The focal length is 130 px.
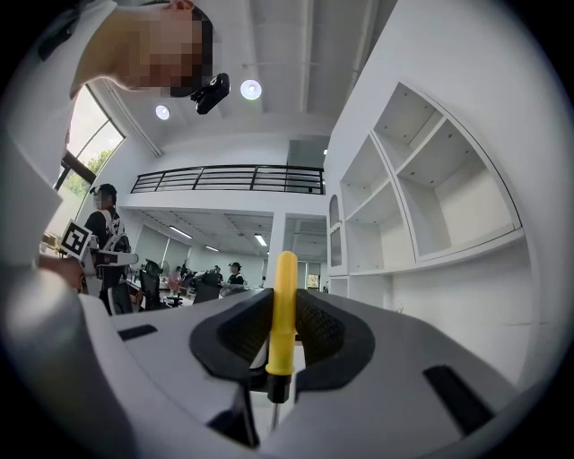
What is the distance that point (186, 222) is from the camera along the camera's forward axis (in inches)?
157.73

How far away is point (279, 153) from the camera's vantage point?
11.184 feet

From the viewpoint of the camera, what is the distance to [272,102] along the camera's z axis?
3493mm

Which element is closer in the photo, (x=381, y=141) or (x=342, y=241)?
(x=381, y=141)

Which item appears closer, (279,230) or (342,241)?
(342,241)

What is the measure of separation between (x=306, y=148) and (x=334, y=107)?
1737mm

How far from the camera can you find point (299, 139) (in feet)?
11.629

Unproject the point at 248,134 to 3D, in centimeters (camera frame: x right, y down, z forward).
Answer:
(-107.1, -263.6, 342.3)

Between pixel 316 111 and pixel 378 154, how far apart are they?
4503mm

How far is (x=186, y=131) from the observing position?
370.1 cm

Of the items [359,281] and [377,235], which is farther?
[377,235]

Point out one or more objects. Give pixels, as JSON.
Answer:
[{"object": "screwdriver", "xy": [284, 269]}]

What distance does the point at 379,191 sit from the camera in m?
0.488

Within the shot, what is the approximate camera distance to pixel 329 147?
90.77 inches

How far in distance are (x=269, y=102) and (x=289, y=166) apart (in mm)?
2760

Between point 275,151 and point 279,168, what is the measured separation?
797 millimetres

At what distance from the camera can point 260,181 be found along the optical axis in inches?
114.76

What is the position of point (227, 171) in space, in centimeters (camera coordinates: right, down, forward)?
(-141.7, -129.3, 301.1)
